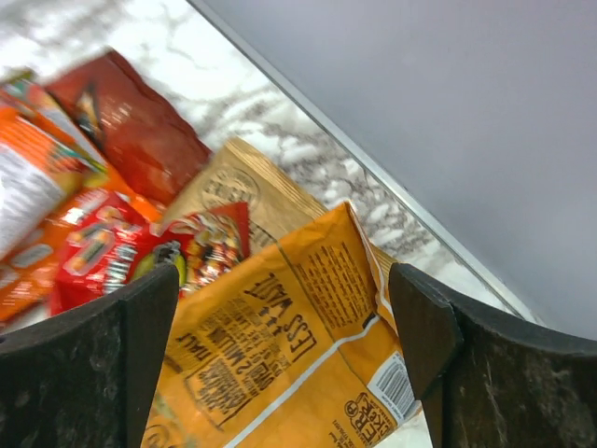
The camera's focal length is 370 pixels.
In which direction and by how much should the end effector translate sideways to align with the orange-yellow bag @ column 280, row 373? 0.005m left
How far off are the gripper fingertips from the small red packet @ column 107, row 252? About 0.099m
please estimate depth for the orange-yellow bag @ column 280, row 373 About 0.210m
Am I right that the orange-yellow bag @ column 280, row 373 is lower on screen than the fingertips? Yes
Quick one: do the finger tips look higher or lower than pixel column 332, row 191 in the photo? Lower
